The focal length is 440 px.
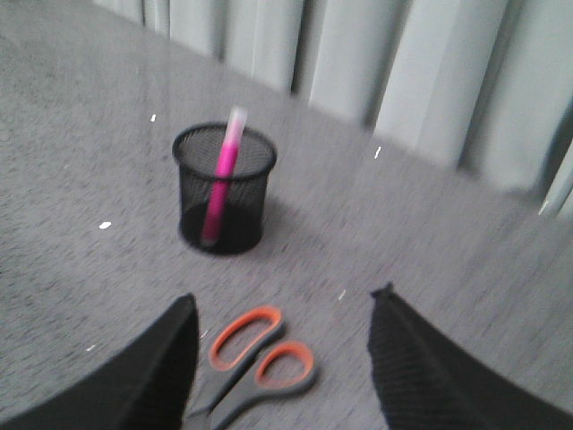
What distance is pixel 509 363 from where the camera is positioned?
1.210ft

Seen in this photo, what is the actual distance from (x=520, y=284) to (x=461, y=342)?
0.384 feet

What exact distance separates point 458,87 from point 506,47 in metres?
0.072

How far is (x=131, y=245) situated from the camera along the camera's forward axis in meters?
0.400

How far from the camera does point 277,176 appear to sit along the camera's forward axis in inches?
20.68

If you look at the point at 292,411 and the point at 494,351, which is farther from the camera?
the point at 494,351

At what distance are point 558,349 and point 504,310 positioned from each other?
0.052 meters

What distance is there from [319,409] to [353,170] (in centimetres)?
32.0

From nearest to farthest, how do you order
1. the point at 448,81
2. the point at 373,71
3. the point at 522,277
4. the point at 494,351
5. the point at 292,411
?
the point at 292,411 < the point at 494,351 < the point at 522,277 < the point at 448,81 < the point at 373,71

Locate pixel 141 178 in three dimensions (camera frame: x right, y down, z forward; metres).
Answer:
(-0.161, -0.029, 0.479)

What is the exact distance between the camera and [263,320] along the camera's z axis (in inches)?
14.21

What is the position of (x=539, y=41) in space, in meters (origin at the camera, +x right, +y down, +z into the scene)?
(0.299, -0.196, 0.529)

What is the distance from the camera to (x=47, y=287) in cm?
35.3

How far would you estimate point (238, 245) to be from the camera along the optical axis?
1.343ft

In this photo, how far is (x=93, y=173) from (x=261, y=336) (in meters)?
0.266

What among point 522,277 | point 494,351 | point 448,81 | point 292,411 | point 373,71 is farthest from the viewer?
point 373,71

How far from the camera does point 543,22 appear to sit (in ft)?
1.707

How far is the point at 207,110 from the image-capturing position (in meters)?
0.619

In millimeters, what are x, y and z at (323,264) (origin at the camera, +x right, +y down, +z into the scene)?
(33, 57, 423)

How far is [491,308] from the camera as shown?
415 millimetres

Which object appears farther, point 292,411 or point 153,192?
point 153,192

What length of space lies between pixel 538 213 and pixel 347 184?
244mm

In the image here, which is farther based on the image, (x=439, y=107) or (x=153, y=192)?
(x=439, y=107)
